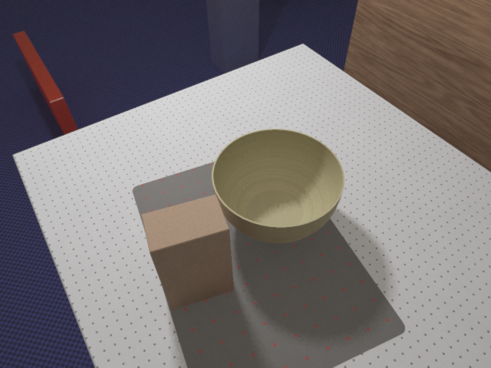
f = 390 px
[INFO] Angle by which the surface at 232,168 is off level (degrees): 69
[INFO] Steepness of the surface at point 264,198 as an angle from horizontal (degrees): 0
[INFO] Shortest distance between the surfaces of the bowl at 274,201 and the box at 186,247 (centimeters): 1.8
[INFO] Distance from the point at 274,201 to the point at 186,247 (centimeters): 22.3
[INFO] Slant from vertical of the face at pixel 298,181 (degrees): 43
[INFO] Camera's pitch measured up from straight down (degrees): 41
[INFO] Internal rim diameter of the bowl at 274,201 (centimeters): 16.8
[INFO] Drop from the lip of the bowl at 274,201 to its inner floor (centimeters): 8.7
